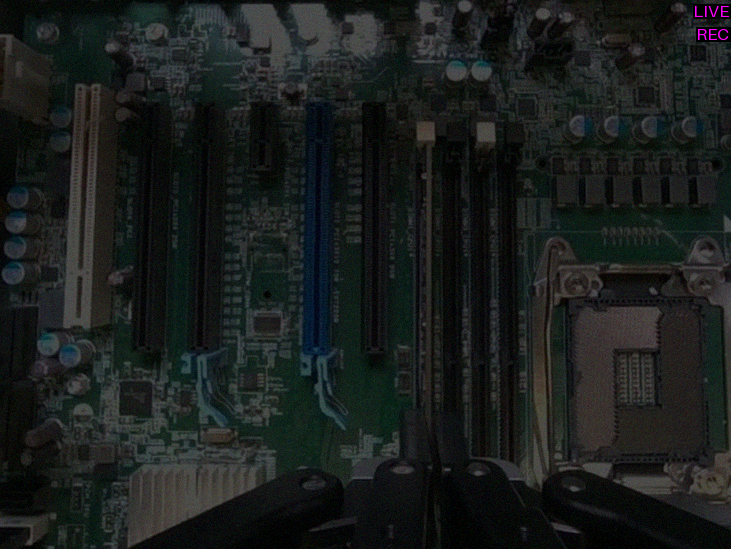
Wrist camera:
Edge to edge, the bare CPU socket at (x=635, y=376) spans 4.8 centimeters.
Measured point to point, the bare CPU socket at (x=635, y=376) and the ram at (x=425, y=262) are 8.7 centimeters apart.
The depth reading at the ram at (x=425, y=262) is 19.7 centimeters.
